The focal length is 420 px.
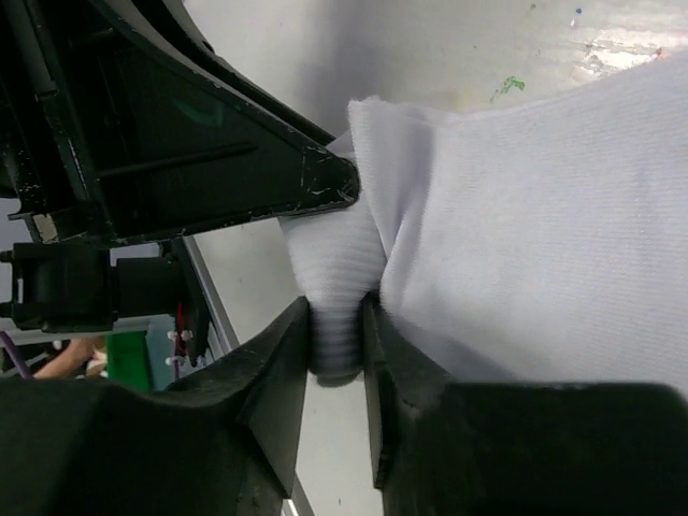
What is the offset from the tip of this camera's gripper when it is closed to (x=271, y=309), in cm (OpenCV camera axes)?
(-4.4, 1.4, 10.8)

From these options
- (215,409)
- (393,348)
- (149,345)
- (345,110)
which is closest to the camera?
(215,409)

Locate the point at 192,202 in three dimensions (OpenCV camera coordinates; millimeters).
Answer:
(-53, -18, 139)

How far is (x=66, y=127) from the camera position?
0.402 ft

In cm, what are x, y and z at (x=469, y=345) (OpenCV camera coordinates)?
(3.3, 2.6, 12.0)

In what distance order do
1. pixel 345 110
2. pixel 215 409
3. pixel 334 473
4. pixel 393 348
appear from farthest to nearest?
1. pixel 334 473
2. pixel 345 110
3. pixel 393 348
4. pixel 215 409

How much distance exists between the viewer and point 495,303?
0.114 metres

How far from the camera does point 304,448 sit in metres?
0.223

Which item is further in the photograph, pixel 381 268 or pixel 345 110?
pixel 345 110

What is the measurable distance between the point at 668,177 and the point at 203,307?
0.371 metres

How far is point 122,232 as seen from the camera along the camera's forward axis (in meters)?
0.133

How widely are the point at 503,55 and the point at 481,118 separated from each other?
0.017m

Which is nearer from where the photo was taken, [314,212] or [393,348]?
[393,348]

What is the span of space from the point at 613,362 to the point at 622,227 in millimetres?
29

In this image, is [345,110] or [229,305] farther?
[229,305]

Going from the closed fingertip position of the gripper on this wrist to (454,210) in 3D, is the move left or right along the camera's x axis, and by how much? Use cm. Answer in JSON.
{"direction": "right", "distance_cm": 3.5}

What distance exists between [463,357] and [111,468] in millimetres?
100

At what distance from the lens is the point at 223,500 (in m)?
0.065

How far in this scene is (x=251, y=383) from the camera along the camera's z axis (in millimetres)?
76

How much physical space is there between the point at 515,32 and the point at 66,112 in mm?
126

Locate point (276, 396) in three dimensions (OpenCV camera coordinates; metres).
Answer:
(-0.016, 0.030, 0.090)

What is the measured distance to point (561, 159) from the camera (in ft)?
0.320

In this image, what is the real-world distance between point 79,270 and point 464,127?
38.2 cm

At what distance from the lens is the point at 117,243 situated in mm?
135

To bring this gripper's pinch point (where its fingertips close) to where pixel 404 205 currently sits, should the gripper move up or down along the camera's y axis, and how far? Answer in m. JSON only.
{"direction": "up", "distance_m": 0.034}

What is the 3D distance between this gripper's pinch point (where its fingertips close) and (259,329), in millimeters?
145

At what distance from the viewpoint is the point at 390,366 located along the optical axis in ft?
0.284
